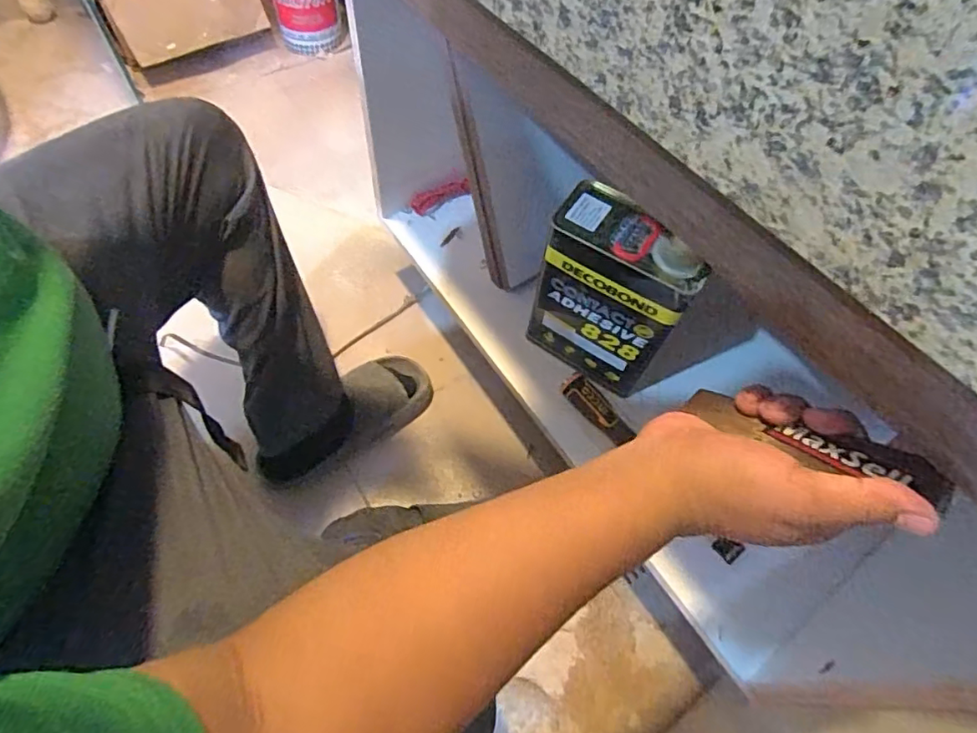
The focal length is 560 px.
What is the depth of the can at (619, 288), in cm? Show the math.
Opposite edges: (652, 217), (557, 359)
Actual size: about 21.0 cm
Apparent size = sqrt((652 - 557)^2 + (359 - 217)^2) = 171 px
Depth = focal length * actual size / apparent size = 560 * 21.0 / 171 = 68.8 cm
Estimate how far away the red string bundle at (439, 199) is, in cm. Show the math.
Opposite edges: (409, 209), (470, 185)
Actual size: about 10.6 cm
Apparent size = sqrt((470 - 409)^2 + (209 - 185)^2) = 66 px
Depth = focal length * actual size / apparent size = 560 * 10.6 / 66 = 89.9 cm
